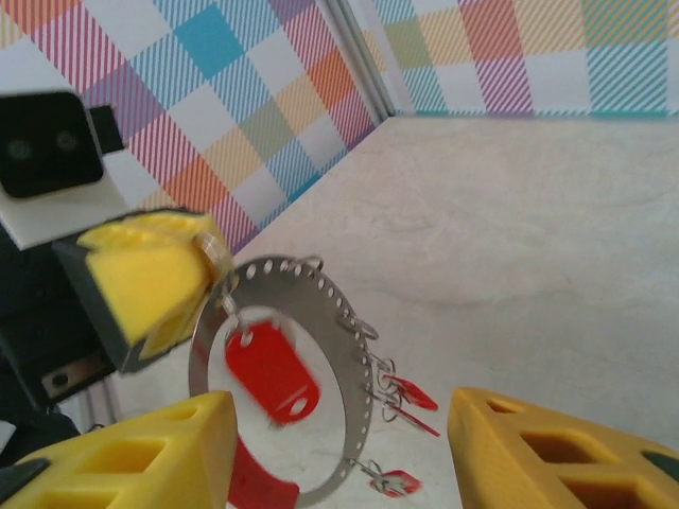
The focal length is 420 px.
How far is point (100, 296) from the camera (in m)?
0.145
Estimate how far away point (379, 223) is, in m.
0.613
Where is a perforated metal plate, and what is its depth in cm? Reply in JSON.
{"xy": [300, 292], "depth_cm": 16.5}
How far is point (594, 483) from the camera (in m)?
0.058
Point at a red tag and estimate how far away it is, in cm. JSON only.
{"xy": [262, 360], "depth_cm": 14.4}
